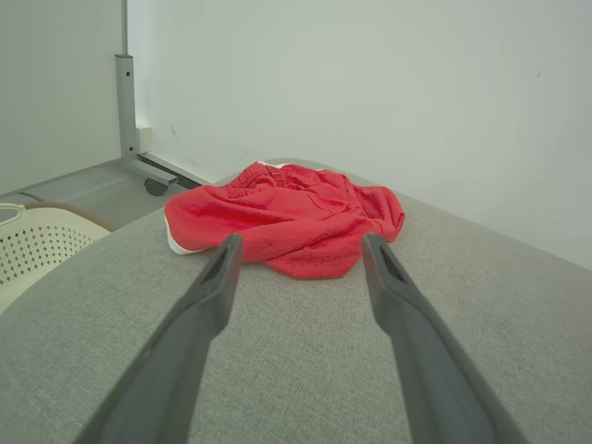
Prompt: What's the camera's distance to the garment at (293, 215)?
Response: The depth at the garment at (293, 215) is 28.0 cm.

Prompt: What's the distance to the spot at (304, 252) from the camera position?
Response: In camera coordinates, the spot at (304, 252) has a depth of 25.1 cm.

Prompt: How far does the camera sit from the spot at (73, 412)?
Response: The range from the camera to the spot at (73, 412) is 16.9 cm.

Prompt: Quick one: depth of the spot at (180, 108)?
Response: The z-distance from the camera to the spot at (180, 108) is 91.1 cm.

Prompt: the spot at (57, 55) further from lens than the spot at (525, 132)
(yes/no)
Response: Yes.

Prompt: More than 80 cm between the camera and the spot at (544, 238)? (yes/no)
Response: No.

